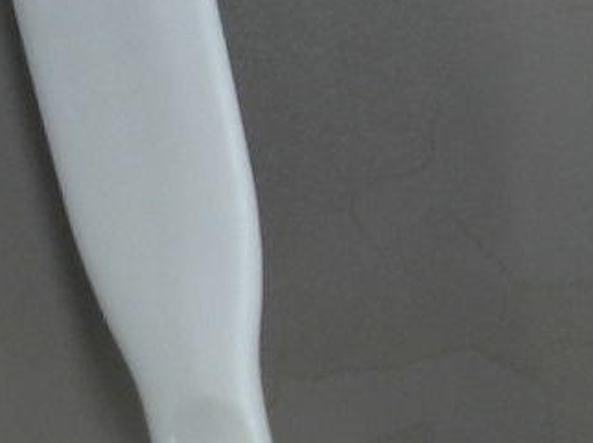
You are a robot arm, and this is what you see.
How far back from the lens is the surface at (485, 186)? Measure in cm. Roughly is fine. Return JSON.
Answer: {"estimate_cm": 23}
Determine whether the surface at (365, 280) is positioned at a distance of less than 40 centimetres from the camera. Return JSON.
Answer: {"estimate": true}
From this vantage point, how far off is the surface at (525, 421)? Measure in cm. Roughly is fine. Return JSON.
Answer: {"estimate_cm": 23}
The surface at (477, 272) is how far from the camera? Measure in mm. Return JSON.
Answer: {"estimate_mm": 227}
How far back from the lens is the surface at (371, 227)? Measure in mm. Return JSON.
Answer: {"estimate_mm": 225}
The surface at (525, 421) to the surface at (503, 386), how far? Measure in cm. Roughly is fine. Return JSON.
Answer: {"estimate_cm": 1}
